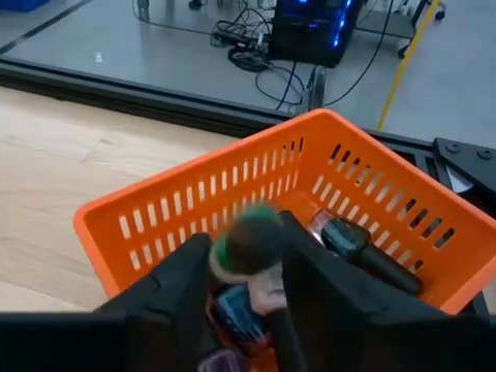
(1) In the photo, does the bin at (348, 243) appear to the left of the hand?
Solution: no
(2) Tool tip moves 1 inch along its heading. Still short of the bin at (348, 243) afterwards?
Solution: yes
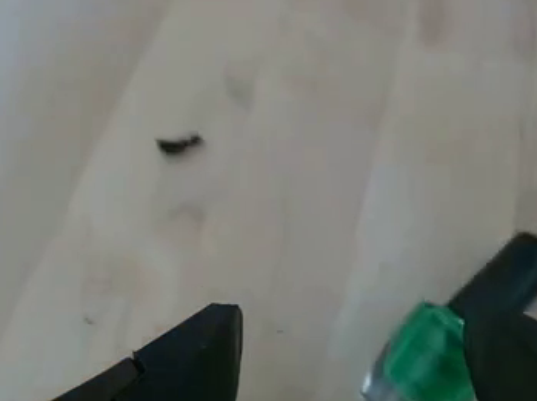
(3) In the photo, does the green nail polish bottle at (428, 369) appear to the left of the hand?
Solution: no
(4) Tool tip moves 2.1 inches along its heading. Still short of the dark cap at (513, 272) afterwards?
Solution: no
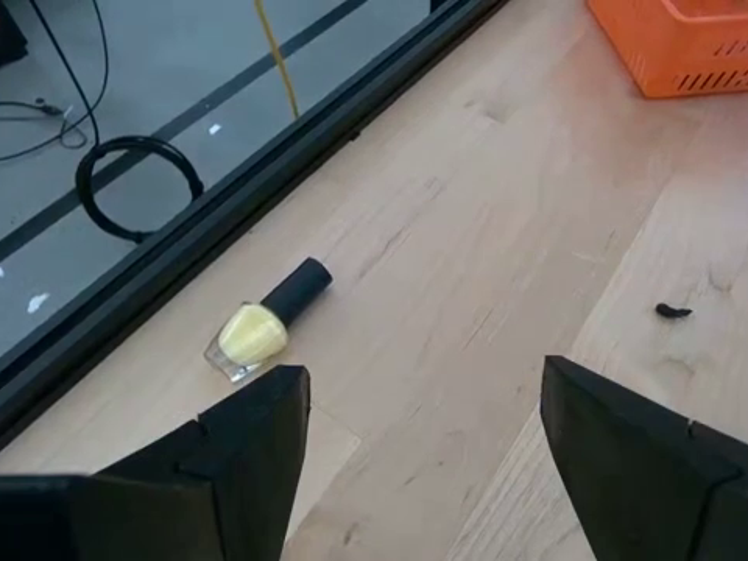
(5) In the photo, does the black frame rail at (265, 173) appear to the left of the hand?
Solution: yes
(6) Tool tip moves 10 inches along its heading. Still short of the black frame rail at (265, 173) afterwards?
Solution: no
